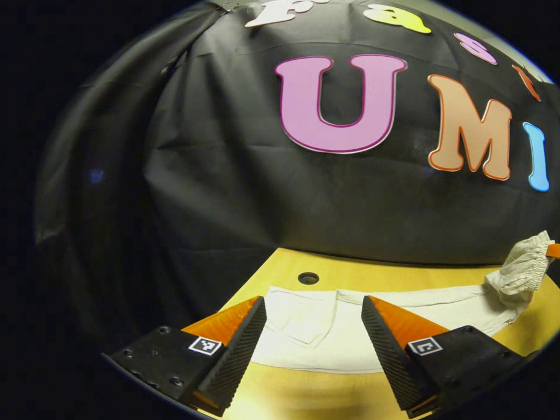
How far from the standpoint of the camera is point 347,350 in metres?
0.219

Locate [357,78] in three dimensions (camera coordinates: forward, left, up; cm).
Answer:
(31.7, -15.6, 34.6)

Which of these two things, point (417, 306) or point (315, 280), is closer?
point (417, 306)

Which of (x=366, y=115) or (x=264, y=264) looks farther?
(x=264, y=264)

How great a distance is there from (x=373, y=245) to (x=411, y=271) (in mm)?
145

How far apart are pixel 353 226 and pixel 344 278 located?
0.154 meters

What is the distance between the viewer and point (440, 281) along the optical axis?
1.123 ft

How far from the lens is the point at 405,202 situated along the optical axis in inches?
15.18

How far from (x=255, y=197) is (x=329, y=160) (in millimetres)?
231

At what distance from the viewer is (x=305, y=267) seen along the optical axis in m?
0.491

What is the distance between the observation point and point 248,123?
1.488ft

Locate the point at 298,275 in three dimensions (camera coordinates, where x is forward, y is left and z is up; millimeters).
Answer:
(457, -41, -187)

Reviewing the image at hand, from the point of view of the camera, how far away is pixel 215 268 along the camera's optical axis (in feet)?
2.016

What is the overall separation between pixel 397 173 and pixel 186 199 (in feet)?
1.919

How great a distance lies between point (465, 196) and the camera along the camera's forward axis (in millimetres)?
306

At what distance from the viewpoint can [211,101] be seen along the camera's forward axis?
45.1 cm

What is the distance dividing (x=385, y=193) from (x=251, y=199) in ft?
1.149

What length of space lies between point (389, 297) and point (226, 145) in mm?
588

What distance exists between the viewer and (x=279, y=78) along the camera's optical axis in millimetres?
390

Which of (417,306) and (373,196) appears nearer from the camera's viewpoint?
(417,306)

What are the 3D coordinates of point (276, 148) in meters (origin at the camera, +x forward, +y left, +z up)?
(0.461, 0.012, 0.174)
